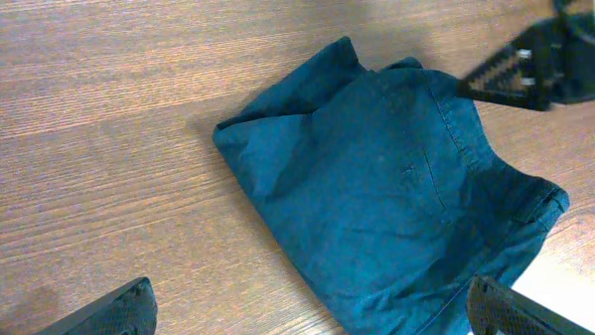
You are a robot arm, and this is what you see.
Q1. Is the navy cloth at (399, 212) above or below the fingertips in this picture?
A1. above

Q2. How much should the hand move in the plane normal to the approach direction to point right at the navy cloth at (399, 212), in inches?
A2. 3.6 in to the right / 4.3 in down

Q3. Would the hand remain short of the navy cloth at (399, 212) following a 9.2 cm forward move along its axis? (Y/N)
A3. Y

